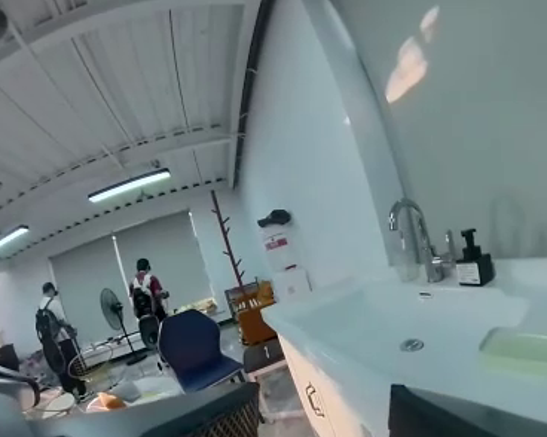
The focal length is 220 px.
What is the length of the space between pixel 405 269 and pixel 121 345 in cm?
543.0

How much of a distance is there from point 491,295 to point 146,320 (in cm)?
303.3

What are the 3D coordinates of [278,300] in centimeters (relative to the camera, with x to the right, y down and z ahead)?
(2.9, 71.3, 187.4)

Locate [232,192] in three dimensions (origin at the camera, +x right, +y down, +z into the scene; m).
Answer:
(-0.810, -0.522, 4.631)

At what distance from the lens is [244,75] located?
222.6cm

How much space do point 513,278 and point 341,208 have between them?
2.806 ft

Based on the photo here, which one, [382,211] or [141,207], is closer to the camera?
[382,211]

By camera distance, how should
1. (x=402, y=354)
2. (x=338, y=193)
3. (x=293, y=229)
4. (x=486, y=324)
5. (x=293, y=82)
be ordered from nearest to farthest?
(x=486, y=324), (x=402, y=354), (x=338, y=193), (x=293, y=82), (x=293, y=229)

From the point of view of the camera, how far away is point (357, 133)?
3.065 ft

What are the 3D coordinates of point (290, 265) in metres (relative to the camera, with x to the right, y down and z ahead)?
(0.144, 0.409, 1.952)

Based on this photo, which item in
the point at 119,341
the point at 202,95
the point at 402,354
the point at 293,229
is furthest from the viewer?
the point at 119,341

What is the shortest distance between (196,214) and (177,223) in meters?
0.41

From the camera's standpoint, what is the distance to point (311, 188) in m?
1.47

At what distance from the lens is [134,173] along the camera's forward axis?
3.74m

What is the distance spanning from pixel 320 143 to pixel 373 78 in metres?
0.43

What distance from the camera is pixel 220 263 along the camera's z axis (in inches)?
167.92

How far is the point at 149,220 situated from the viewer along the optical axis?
4.31 m

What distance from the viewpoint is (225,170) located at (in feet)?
15.04

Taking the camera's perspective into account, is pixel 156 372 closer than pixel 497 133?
No

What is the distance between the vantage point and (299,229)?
184.7 cm

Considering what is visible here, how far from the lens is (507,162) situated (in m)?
0.45

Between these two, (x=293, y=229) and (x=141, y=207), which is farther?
(x=141, y=207)

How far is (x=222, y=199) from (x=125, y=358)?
12.588 feet
